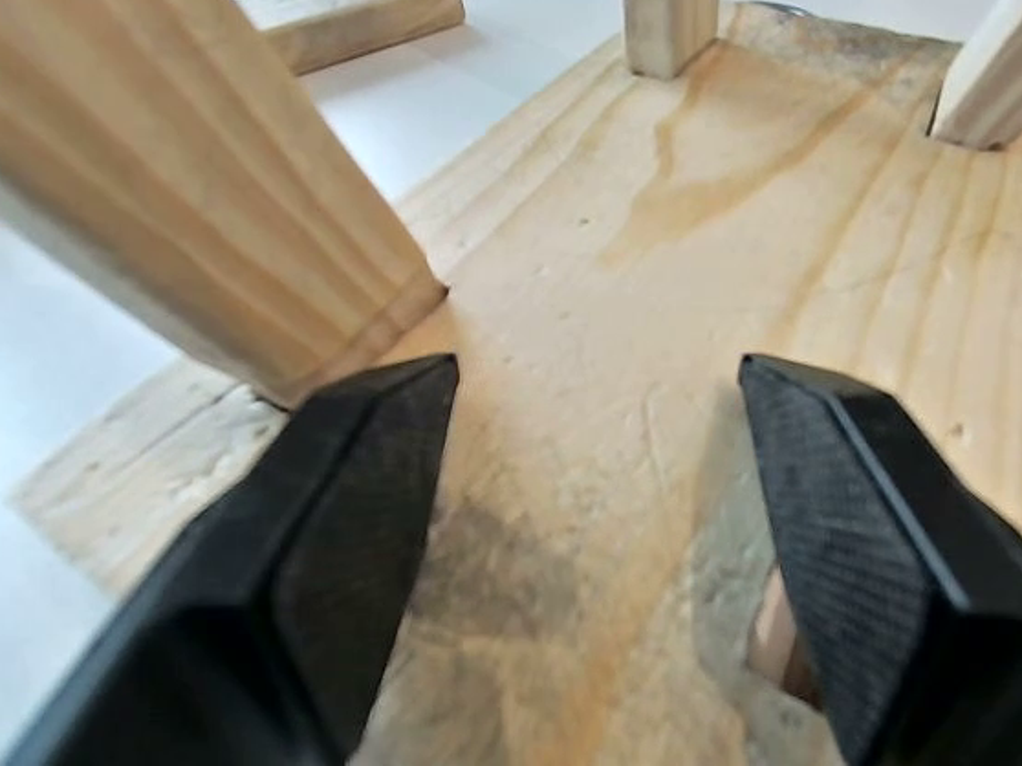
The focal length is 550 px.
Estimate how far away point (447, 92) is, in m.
0.20
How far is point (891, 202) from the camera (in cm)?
13.7
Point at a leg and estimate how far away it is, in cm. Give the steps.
Pixel: (163, 156)
Endpoints: (37, 237), (273, 54)
Span in pixels = sqrt((273 - 37)**2 + (237 - 54)**2) = 299 px
True span ~ 4.2 cm
Depth = focal length * true span / span in pixels = 550 * 4.2 / 299 = 7.7 cm
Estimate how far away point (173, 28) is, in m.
0.07
